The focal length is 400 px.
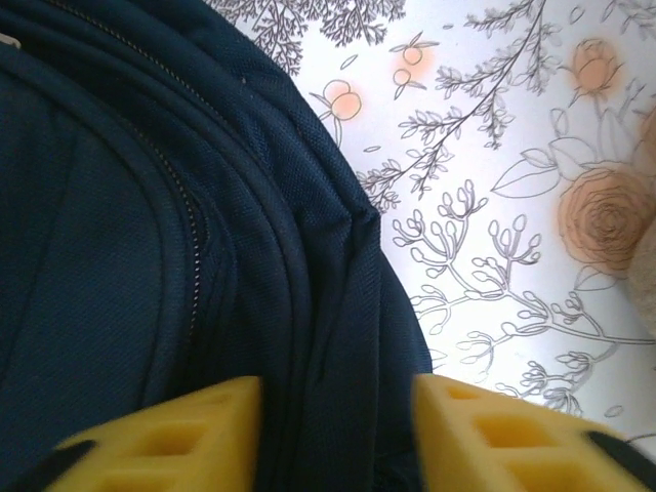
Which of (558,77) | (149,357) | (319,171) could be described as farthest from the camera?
(558,77)

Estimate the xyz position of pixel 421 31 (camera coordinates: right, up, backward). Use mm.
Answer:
(33, 78, -144)

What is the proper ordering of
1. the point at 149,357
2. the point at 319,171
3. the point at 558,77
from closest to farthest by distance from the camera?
the point at 149,357 → the point at 319,171 → the point at 558,77

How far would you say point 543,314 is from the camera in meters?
0.14

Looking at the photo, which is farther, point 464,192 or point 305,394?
point 464,192

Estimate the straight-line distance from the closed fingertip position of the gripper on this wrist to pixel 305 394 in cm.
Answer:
2.0

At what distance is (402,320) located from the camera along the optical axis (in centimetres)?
12.4

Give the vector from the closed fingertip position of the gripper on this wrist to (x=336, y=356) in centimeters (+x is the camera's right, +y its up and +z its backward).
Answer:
(0.0, 0.4, -1.6)

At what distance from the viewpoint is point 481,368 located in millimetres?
140

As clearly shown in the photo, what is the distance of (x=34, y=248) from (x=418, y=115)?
0.13 m

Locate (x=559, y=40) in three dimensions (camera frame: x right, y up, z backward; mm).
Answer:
(84, 76, -146)

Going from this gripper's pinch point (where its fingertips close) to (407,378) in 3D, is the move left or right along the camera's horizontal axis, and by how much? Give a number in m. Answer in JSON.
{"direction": "right", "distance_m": 0.021}

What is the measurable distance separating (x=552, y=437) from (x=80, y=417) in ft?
0.34

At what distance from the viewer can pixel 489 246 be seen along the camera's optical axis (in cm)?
14.2

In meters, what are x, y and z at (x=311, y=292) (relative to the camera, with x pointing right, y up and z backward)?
(-0.006, -0.014, -0.119)

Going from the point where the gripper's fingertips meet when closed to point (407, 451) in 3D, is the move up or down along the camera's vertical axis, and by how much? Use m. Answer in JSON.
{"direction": "down", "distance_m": 0.024}

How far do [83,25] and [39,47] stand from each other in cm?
1.7

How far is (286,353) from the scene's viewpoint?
0.11 meters

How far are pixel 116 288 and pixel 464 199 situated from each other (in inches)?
4.48

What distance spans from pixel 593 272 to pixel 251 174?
0.12 m

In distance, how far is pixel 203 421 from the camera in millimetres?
70

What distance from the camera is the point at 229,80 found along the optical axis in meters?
0.12

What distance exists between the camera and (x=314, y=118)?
12.8 cm

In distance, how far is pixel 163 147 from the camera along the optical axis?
12.3 cm

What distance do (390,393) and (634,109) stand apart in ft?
0.45

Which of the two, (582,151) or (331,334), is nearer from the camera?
(331,334)

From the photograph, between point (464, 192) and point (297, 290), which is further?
point (464, 192)
